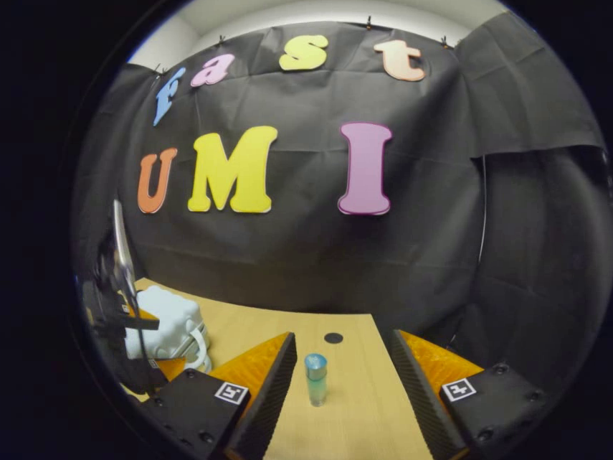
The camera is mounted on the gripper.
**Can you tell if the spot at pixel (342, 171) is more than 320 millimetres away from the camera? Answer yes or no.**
yes

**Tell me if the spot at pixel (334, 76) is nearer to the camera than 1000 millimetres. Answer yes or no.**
yes

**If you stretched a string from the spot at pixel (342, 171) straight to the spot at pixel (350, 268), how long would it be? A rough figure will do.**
359 millimetres

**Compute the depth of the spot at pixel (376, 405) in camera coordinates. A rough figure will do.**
341 millimetres

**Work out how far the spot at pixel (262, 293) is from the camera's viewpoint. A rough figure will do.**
801 millimetres

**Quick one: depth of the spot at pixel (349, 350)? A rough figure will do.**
561 millimetres

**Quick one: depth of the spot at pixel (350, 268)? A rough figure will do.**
760 millimetres

